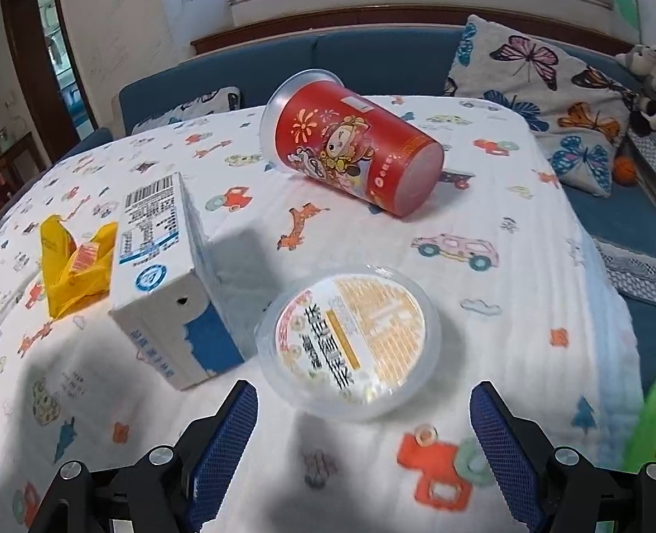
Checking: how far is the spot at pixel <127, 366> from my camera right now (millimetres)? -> 173 millimetres
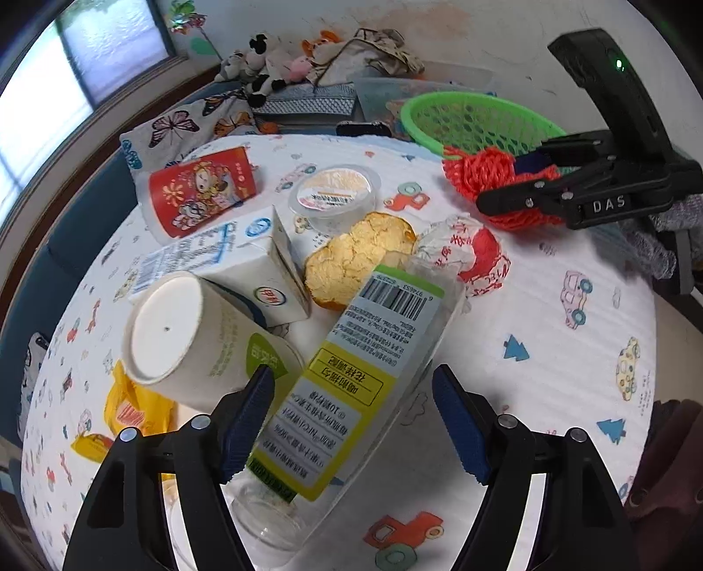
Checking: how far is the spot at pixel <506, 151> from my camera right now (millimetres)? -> 376 millimetres
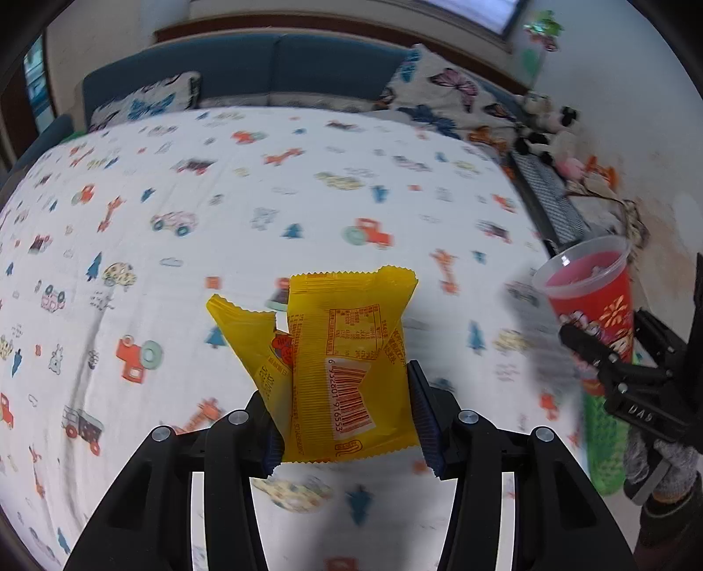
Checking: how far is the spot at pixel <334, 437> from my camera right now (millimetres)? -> 94 millimetres
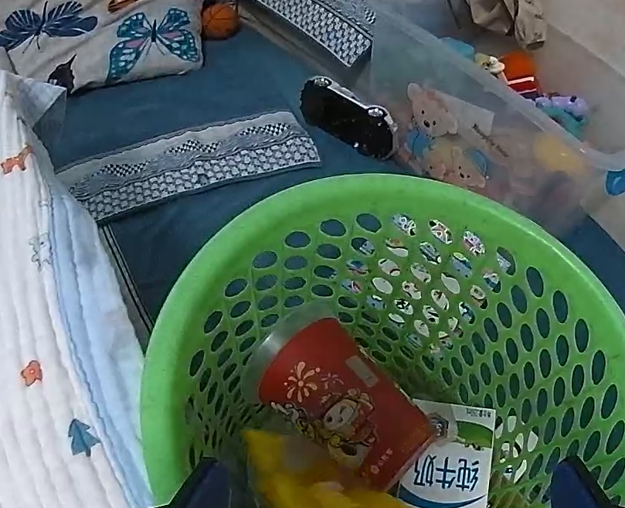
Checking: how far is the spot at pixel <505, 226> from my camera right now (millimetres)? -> 275 millimetres
